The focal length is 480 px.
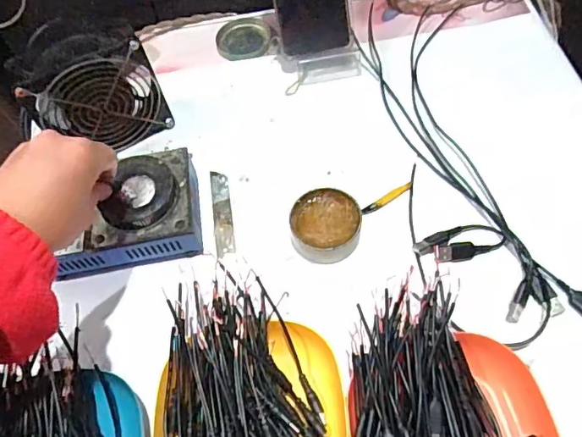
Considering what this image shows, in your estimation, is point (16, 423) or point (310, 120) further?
point (310, 120)

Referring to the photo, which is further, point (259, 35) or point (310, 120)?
point (259, 35)

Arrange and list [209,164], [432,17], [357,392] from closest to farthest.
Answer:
[357,392], [209,164], [432,17]

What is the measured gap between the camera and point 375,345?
0.36 metres

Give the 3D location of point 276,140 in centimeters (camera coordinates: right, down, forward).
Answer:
(-1.6, -8.3, 51.1)

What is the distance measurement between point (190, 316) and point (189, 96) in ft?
0.90

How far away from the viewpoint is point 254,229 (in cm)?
45.8

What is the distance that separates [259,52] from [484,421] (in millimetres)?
447

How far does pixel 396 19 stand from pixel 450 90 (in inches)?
4.39

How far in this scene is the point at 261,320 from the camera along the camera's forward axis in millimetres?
379

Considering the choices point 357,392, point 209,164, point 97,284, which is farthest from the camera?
point 209,164

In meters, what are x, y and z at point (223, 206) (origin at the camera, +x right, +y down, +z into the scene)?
(-0.066, -0.012, 0.472)

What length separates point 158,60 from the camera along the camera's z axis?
0.58 m

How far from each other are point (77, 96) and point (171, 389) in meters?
0.28

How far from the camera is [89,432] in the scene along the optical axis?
36.1 cm

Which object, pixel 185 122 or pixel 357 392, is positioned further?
pixel 185 122

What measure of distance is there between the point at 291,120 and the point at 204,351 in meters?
0.27

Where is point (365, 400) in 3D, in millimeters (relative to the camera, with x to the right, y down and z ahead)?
(53, 129, 342)

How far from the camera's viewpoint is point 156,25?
0.61 metres

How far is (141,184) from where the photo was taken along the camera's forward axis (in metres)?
0.43

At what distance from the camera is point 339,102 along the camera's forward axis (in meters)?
0.52

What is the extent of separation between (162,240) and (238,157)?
12.7 centimetres

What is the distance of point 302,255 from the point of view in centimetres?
44.3
